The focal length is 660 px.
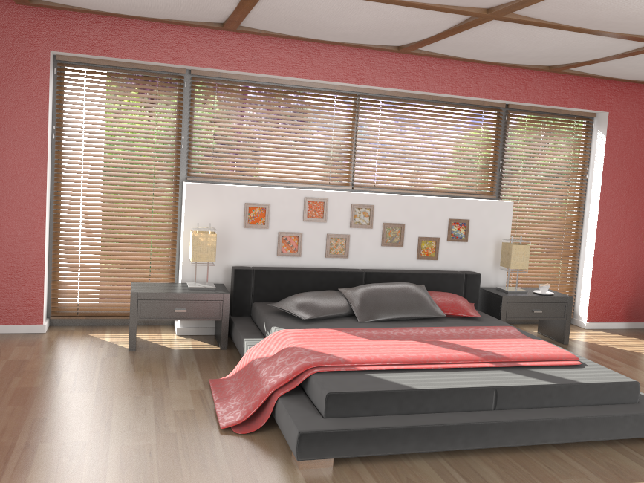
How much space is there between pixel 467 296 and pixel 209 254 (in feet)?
7.42

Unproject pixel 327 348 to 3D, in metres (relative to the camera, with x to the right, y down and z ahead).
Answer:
(0.03, 0.61, 3.76)

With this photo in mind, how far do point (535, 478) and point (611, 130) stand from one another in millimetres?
4204

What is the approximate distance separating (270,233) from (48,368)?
193 cm

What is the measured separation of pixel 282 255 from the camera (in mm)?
5384

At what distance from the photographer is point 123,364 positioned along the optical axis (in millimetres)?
4413

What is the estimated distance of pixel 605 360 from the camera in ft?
17.3

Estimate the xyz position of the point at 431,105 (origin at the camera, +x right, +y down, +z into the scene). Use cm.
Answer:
(100, -123, 595)

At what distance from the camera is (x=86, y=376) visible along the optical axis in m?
4.13

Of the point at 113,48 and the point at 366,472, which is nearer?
the point at 366,472

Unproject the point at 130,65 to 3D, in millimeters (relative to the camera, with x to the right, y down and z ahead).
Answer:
(-1490, -1373, 5146)

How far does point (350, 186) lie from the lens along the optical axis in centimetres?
580

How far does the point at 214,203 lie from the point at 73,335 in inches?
57.2

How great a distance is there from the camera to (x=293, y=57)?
210 inches

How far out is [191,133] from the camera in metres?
5.40

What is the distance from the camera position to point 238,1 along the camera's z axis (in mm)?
4071

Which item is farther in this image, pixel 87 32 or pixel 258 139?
pixel 258 139

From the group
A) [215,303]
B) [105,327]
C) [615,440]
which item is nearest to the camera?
[615,440]

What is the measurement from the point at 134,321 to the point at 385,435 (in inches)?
90.9

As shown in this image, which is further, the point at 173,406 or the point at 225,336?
the point at 225,336

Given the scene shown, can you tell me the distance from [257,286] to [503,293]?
2102mm

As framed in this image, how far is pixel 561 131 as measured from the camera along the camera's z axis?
628 cm

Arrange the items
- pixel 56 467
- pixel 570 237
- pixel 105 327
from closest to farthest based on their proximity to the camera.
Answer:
1. pixel 56 467
2. pixel 105 327
3. pixel 570 237
